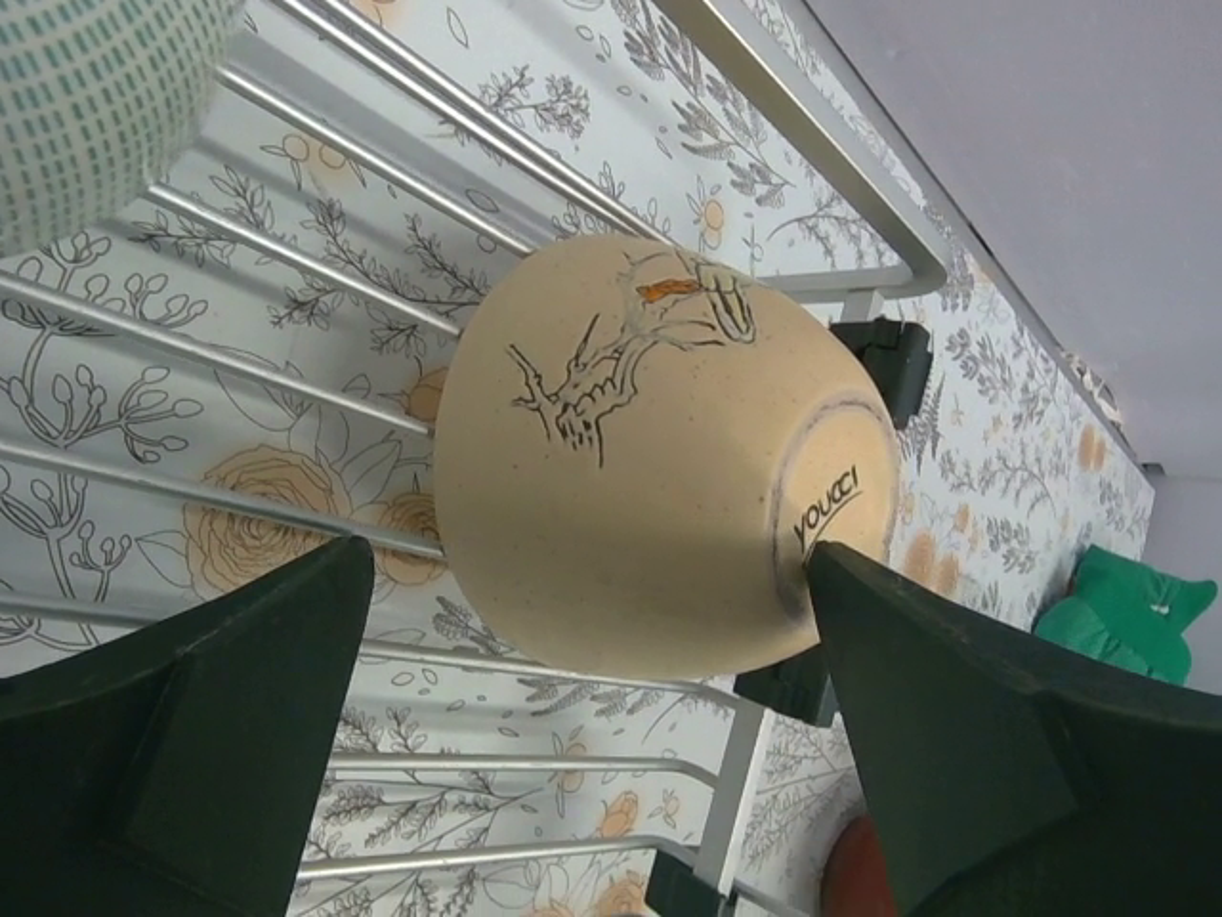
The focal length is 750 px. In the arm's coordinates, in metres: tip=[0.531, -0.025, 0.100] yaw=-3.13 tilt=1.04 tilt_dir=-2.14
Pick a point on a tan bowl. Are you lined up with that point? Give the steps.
Tan bowl: pixel (655, 430)
Going straight down, the gripper lands at: (589, 556)
Offset right in the picture ~ 0.001 m
Offset up in the picture ~ 0.025 m
Picture right, in the arm's axes = (cos(yaw), sin(yaw)) = (cos(-3.13), sin(-3.13)) = (-1.000, -0.012)
Picture up, in the arm's axes = (-sin(yaw), cos(yaw)) = (0.012, -1.000)
Move = offset right * picture right + offset up * picture up = 0.001 * (-1.000, -0.012) + 0.025 * (0.012, -1.000) = (-0.001, -0.025) m
Target = tip + move = (0.531, -0.025) + (-0.001, -0.025) = (0.530, -0.050) m
Length of the move = sqrt((-0.001)**2 + (-0.025)**2) = 0.025 m
Lined up (within 0.02 m)? 0.025 >= 0.02, so no
